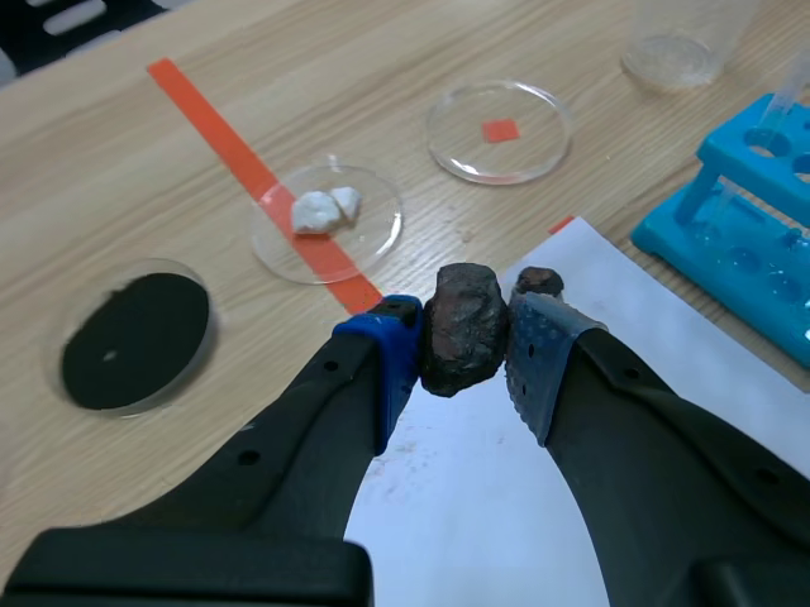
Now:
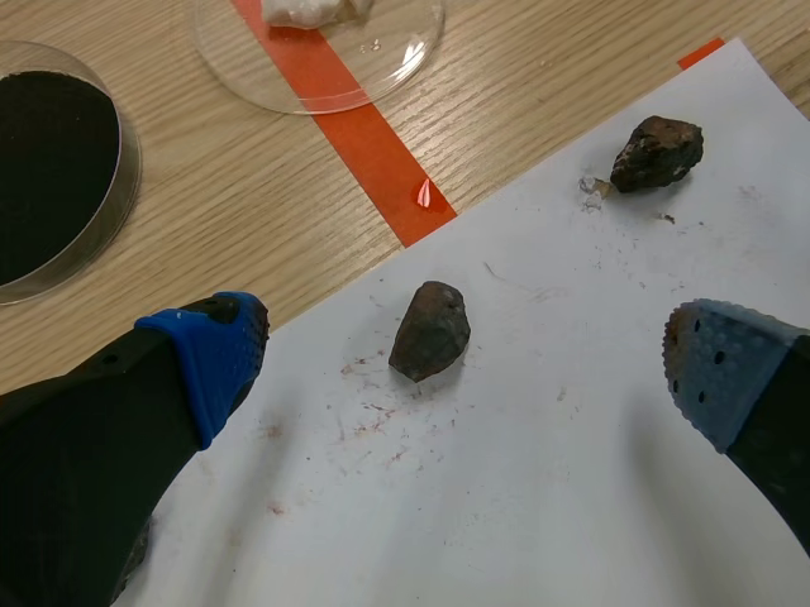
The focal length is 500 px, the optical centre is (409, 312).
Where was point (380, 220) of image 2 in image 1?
hidden
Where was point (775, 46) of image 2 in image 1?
[606, 217]
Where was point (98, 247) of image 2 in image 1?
[194, 374]
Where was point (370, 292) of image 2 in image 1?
hidden
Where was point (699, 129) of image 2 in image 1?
[554, 272]
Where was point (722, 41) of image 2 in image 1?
[572, 217]
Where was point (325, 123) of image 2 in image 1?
[333, 287]
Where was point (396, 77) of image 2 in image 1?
[376, 256]
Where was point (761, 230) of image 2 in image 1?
[610, 326]
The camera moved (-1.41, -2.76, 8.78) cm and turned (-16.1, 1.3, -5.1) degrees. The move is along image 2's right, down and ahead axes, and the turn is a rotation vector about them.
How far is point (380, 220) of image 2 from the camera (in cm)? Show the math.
In image 1: hidden, so can't triangulate
Estimated depth: about 15.8 cm
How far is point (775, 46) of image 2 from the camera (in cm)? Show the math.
In image 1: (606, 217)
Lens distortion: small
With the camera's turn undone = (606, 217) rotated by (16.1, -1.3, 5.1) degrees = (626, 81)
Parallax in x = 626 - 775 = -149 px
Pixels from centre = 626 - 409 = 217 px
Depth = (focal length * move right - pixels from centre * move ahead) / parallax = (500 * (-1.41) - 217 * 8.78) / (-149) = (-705 - 1905.26) / (-149) = -2610.26 / (-149) = 17.5 cm
